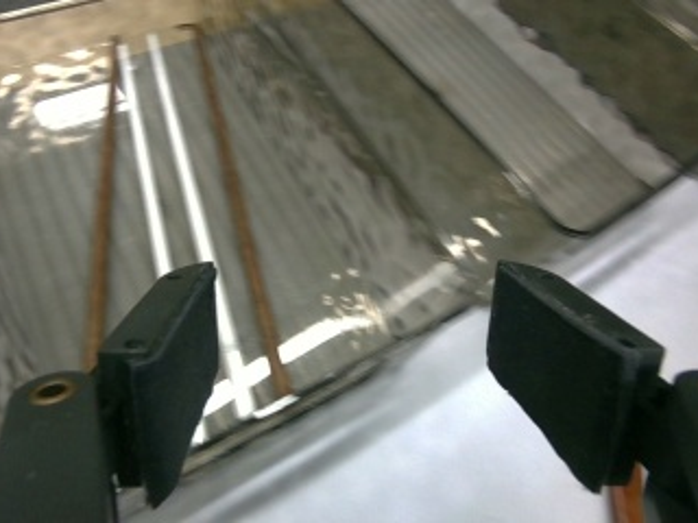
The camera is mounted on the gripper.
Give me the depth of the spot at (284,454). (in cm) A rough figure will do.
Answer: Depth: 20 centimetres.
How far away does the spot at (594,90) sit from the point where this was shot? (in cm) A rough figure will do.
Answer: Looks like 30 centimetres.
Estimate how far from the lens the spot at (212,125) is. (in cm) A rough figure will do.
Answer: Roughly 27 centimetres.
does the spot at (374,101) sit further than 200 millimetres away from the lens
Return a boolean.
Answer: true
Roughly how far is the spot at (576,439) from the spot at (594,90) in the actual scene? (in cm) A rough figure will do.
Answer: Looks like 28 centimetres.
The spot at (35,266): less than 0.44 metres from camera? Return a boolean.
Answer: true
